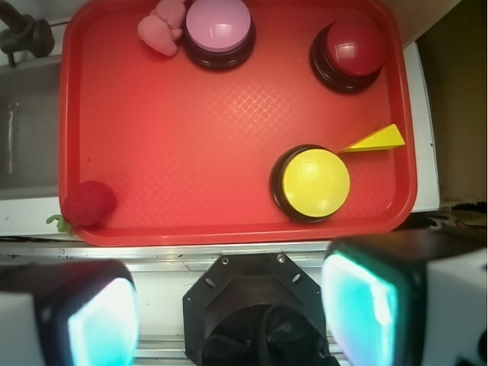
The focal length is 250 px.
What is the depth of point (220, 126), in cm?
29.5
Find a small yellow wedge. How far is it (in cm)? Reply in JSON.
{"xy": [375, 139], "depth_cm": 26.5}
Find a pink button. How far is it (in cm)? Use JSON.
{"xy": [219, 29], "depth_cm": 26.5}
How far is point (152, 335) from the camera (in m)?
0.284
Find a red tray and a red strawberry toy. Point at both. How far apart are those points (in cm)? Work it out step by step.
Red tray: at (176, 152), depth: about 29.2 cm
Red strawberry toy: at (88, 203), depth: about 26.1 cm
Difference across the image: about 10.4 cm
Depth difference = 29.2 - 26.1 = 3.1 cm
Total distance = sqrt(difference across the image^2 + depth difference^2) = sqrt(10.4^2 + 3.1^2) = 10.9 cm
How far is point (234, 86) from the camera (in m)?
0.297
